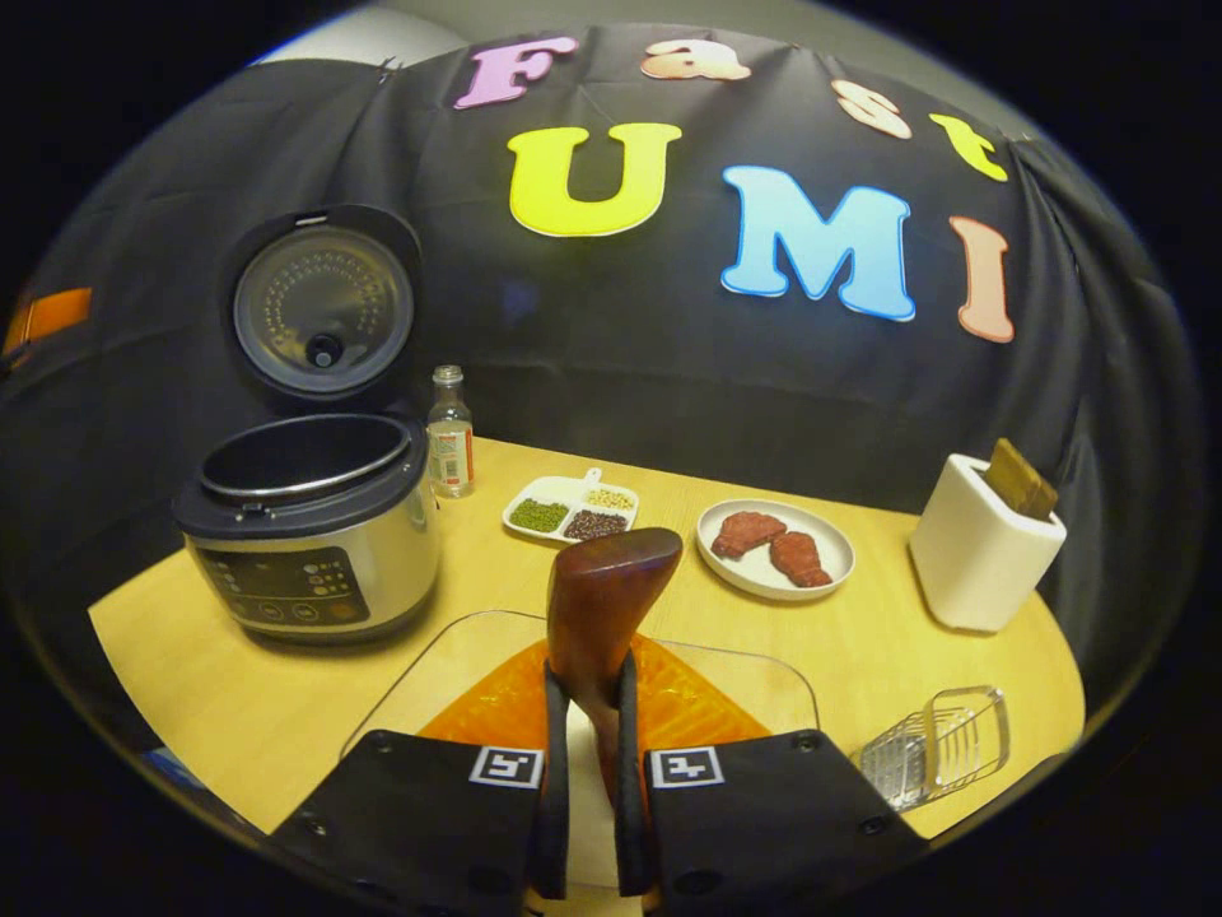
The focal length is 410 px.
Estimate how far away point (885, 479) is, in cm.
69.0
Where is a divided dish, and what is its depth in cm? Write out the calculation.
Pixel: (572, 507)
Edges: (502, 518), (638, 497)
Size in the image = √((638 - 502)² + (518 - 497)²) = 138 px
Physical size ≈ 18.9 cm
Distance from the camera = focal length × physical size / size in the image = 410 × 18.9 / 138 = 56.2 cm
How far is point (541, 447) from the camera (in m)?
0.808
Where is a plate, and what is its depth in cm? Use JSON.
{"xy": [775, 567], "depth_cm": 42.5}
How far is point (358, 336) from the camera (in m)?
0.335
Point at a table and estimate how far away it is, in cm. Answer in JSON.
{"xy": [896, 662], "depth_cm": 26.4}
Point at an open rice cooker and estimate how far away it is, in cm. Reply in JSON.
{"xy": [311, 535], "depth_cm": 20.2}
